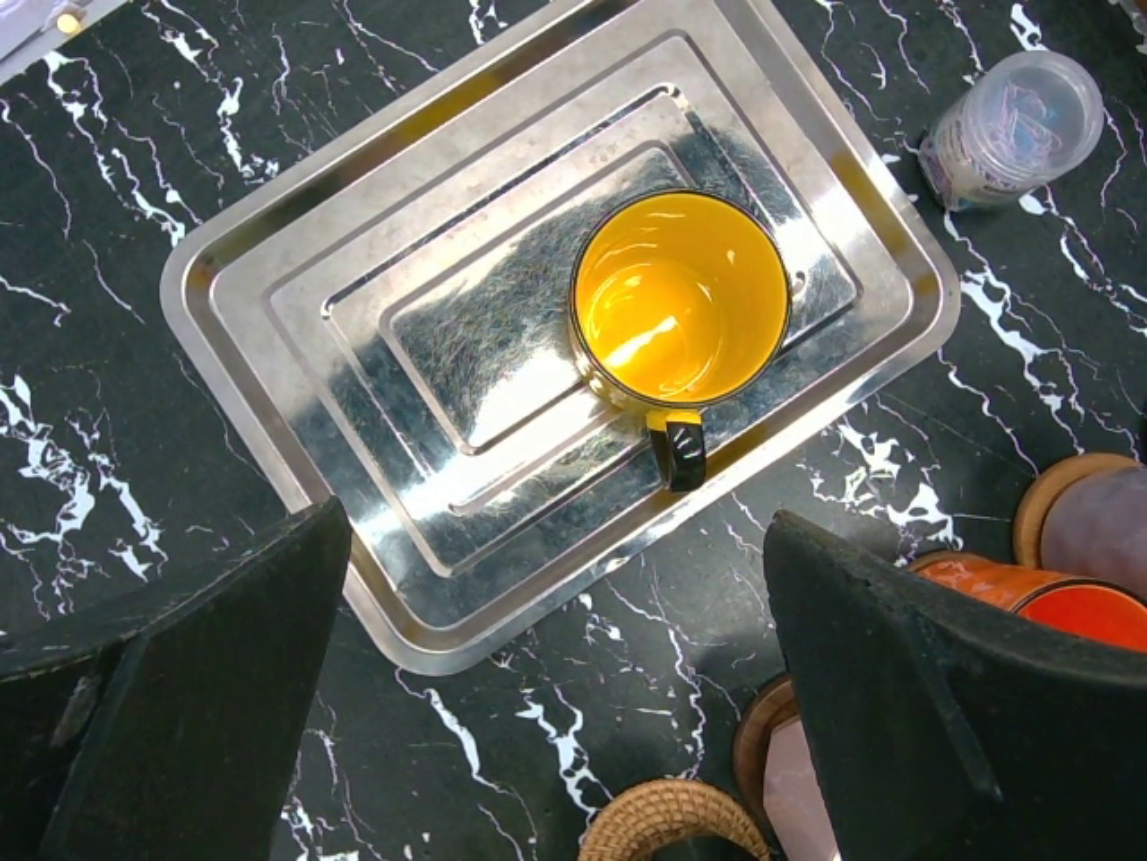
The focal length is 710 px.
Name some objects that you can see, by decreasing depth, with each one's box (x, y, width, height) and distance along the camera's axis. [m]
1. silver metal tray: [161, 0, 798, 674]; 0.361 m
2. yellow mug: [568, 190, 222, 301]; 0.357 m
3. round wooden coaster: [1013, 454, 129, 115]; 0.357 m
4. round wooden coaster: [733, 674, 66, 169]; 0.349 m
5. woven wicker basket: [579, 778, 192, 83]; 0.348 m
6. clear plastic jar: [919, 50, 185, 160]; 0.323 m
7. orange mug: [912, 554, 235, 99]; 0.273 m

